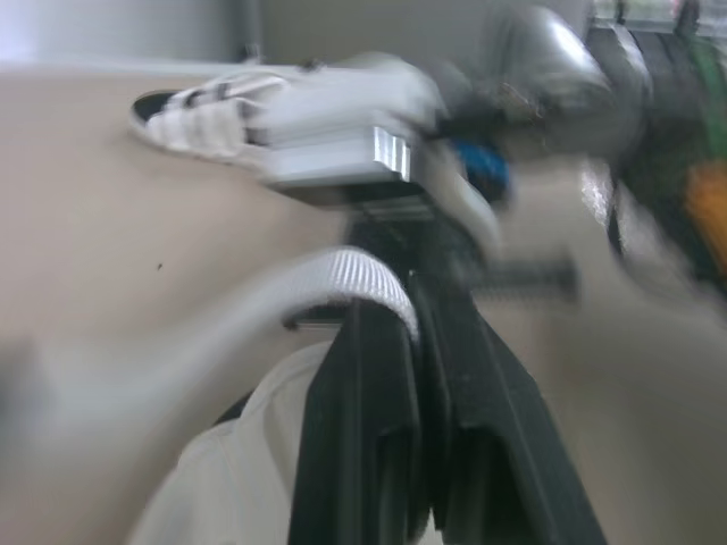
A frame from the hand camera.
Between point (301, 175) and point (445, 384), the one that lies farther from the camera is point (301, 175).
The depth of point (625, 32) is 8 inches.
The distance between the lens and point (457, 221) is 7 inches.
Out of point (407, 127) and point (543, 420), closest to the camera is point (543, 420).
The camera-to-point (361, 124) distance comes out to 5 inches.
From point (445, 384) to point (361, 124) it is 3 inches.
